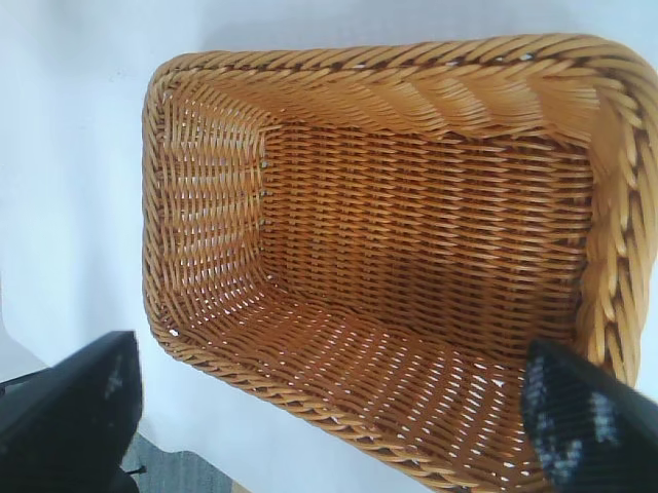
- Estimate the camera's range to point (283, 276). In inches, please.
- About 14.9 in.
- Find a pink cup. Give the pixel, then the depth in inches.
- I don't see a pink cup.
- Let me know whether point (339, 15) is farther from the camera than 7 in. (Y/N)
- Y.
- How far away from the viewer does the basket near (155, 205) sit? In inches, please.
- About 13.2 in.
